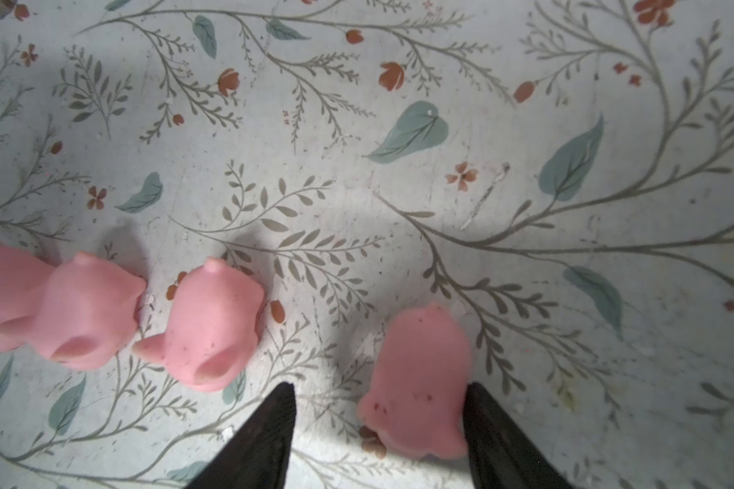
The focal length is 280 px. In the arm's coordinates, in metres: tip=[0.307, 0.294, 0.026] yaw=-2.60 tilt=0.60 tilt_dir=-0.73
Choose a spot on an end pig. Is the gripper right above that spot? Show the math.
End pig: pixel (419, 374)
Where the gripper would land: (376, 397)
Gap right in the image ~ 0.015 m
Gap up in the image ~ 0.012 m
Image right, in the arm's axes = (cos(yaw), sin(yaw)) = (cos(-2.60), sin(-2.60)) = (-0.857, -0.516)
Image up, in the arm's axes = (-sin(yaw), cos(yaw)) = (0.516, -0.857)
Move = gap right * image right + gap up * image up = 0.015 * (-0.857, -0.516) + 0.012 * (0.516, -0.857) = (-0.007, -0.018) m
New position = tip + move = (0.307, 0.294) + (-0.007, -0.018) = (0.300, 0.276) m
Distance to move = sqrt((-0.007)**2 + (-0.018)**2) = 0.019 m
Lined up (within 0.02 m)? 0.019 < 0.02, so yes
